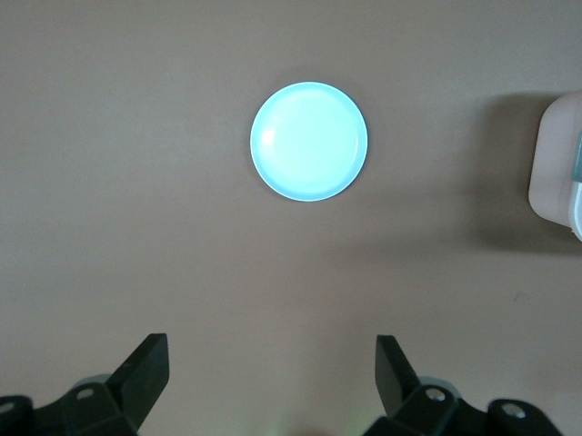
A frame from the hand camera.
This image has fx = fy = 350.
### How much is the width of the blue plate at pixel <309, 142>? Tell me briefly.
roughly 0.188 meters

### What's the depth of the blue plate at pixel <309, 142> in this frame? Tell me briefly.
It's about 0.574 meters away.

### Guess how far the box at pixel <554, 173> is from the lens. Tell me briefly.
The camera is 0.490 meters from the box at pixel <554, 173>.

